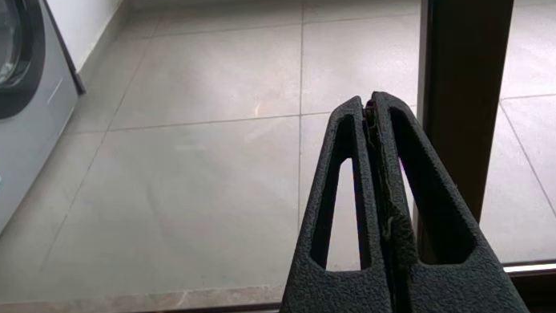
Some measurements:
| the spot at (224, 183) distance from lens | 53.4 inches. |
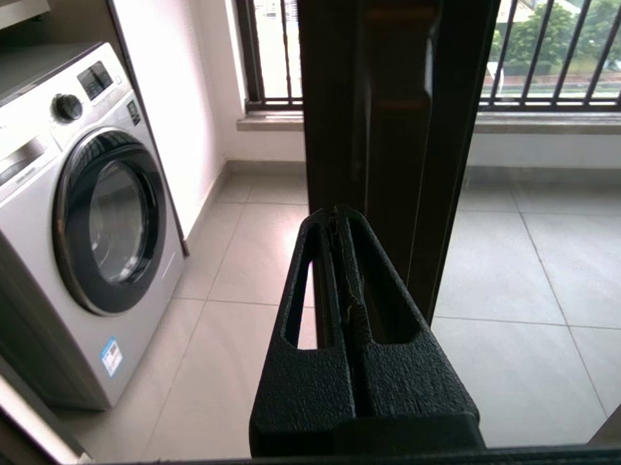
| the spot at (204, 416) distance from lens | 44.5 inches. |
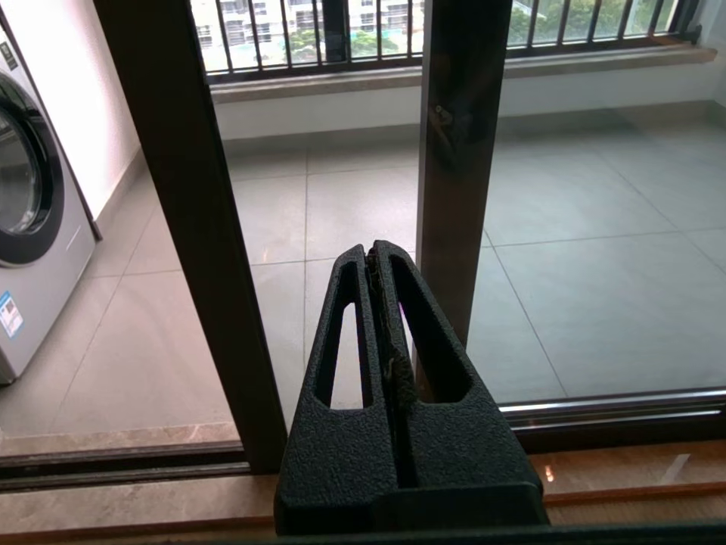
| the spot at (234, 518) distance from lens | 36.1 inches. |
